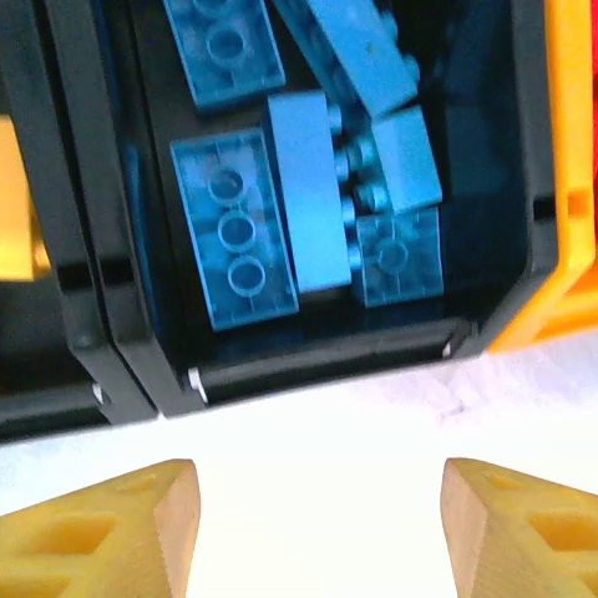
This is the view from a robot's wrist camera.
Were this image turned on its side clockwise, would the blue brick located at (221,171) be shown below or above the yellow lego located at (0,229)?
below
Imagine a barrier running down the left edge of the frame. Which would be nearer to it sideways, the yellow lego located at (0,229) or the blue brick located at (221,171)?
the yellow lego
